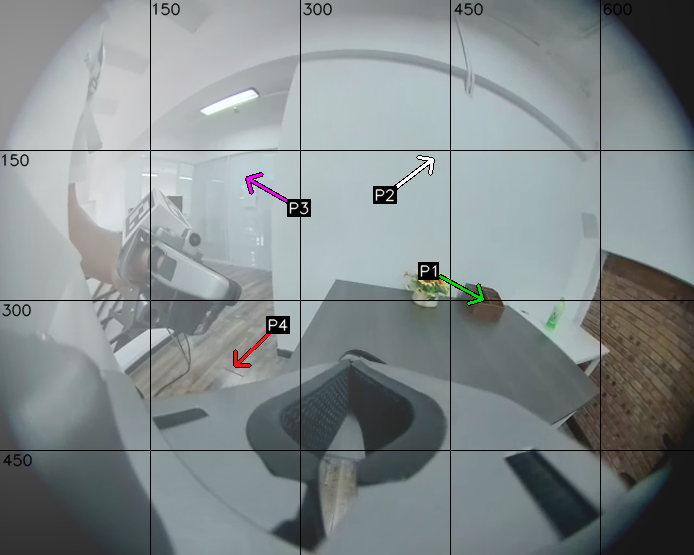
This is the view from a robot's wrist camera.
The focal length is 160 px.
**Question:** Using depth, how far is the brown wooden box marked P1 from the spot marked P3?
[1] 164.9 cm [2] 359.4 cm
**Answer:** 2

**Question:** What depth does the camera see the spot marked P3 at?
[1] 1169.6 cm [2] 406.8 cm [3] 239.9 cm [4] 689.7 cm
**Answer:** 3

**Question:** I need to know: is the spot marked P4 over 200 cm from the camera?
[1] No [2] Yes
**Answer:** 1

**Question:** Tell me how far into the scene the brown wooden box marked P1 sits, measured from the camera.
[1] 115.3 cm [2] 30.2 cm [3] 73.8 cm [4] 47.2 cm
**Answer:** 3

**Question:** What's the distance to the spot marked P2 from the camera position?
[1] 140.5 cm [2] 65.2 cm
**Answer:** 2

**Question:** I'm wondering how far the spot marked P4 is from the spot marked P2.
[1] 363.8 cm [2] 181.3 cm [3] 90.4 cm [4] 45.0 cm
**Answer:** 2

